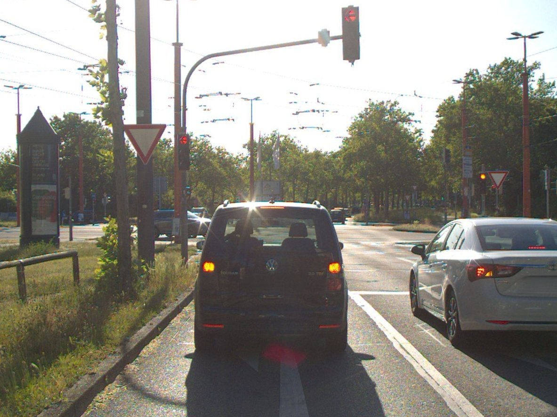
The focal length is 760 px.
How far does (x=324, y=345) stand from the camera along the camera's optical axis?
345 inches

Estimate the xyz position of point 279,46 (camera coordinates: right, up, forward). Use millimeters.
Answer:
(24, 3568, 17542)

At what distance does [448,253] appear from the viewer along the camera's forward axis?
31.6ft

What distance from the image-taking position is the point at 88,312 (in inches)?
372

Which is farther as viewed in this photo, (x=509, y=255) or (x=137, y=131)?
(x=137, y=131)

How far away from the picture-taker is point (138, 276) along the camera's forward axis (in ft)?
41.6

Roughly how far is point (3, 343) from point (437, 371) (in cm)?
415

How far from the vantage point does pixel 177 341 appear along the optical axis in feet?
30.1

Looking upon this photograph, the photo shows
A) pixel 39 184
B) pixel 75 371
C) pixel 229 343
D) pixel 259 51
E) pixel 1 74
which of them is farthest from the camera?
pixel 39 184

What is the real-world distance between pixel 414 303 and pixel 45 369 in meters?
6.90

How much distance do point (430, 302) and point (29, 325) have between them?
5660 millimetres

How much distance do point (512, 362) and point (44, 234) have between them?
81.4ft

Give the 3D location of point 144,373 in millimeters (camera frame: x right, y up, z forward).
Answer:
(-1295, -1532, 7373)

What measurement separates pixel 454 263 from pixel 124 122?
19.6 feet

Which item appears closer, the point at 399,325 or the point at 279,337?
the point at 279,337

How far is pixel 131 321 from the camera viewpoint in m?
9.51

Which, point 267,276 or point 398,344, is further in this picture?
point 398,344

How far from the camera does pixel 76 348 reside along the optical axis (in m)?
7.74

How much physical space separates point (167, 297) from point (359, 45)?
7.68m

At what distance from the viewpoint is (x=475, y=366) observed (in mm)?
7668

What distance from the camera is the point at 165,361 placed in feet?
25.5

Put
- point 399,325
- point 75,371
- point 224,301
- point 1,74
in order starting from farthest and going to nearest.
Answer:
point 1,74 > point 399,325 > point 224,301 > point 75,371

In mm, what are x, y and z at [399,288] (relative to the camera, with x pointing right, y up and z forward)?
(2479, -1568, 15541)
